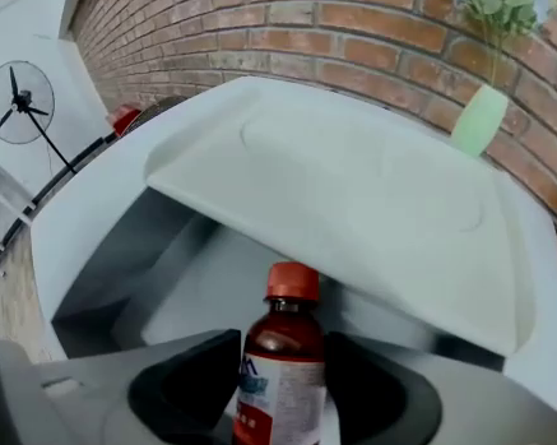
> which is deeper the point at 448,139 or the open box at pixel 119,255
the point at 448,139
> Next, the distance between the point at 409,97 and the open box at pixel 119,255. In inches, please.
19.0 in
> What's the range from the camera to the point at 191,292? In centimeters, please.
14.3 cm
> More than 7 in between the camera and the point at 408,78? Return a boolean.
true
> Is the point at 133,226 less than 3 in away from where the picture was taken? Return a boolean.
false
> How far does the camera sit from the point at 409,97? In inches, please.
11.5 in
